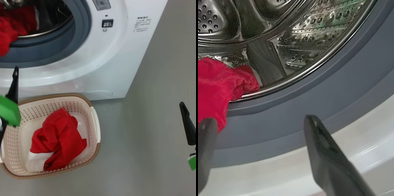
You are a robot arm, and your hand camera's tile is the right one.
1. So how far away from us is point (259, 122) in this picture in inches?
8.3 in.
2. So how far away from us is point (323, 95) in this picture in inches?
8.5 in.
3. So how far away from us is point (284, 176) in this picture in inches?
9.8 in.
